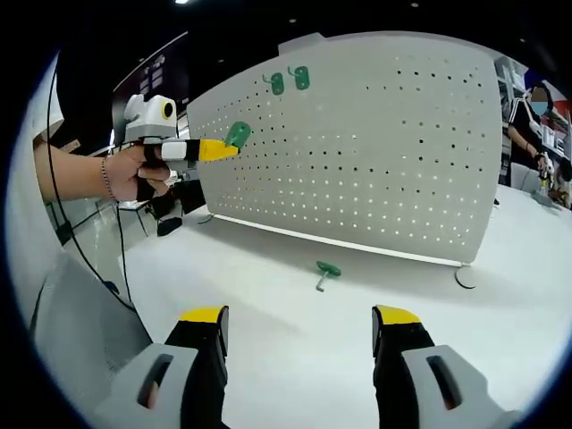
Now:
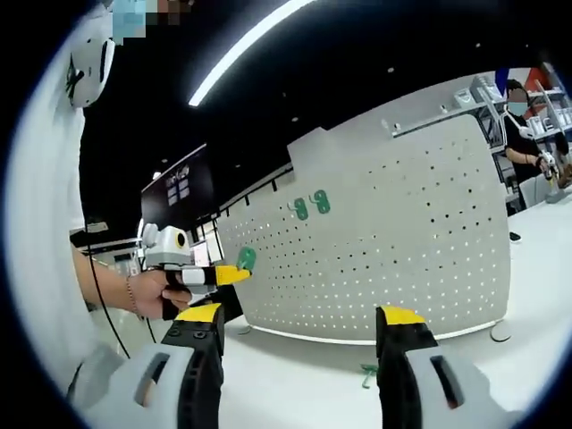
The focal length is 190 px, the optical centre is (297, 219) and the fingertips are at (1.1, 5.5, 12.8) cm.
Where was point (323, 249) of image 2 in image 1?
[295, 139]
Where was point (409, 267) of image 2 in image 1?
[385, 181]
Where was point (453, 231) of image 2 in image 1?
[440, 162]
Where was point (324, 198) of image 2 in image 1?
[305, 74]
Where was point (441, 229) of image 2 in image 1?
[428, 154]
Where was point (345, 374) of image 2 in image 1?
[300, 272]
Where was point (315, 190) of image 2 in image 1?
[296, 66]
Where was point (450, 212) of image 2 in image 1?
[442, 141]
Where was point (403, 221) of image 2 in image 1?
[388, 127]
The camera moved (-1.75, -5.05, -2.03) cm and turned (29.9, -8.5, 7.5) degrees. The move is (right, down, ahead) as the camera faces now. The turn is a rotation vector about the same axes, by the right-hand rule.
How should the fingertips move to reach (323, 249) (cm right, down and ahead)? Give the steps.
Match in image 1: (295, 139)
Lens distortion: too large to triangulate
Depth by eye ~ 36.3 cm
Right of the camera ~ 5.0 cm
Down from the camera ~ 5.9 cm
From the fingertips = (right, down, depth) - fingertips = (5.0, 5.9, 36.3) - (1.1, 5.5, 12.8) = (3.9, 0.4, 23.5) cm
Is that point where the fingertips would close? no
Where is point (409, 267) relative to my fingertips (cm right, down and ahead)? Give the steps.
Match in image 1: (385, 181)
Lens distortion: too large to triangulate
Depth by eye ~ 26.7 cm
Right of the camera ~ 18.6 cm
Down from the camera ~ 8.0 cm
From the fingertips = (right, down, depth) - fingertips = (18.6, 8.0, 26.7) - (1.1, 5.5, 12.8) = (17.5, 2.5, 13.9) cm
Is that point where the fingertips would close? no
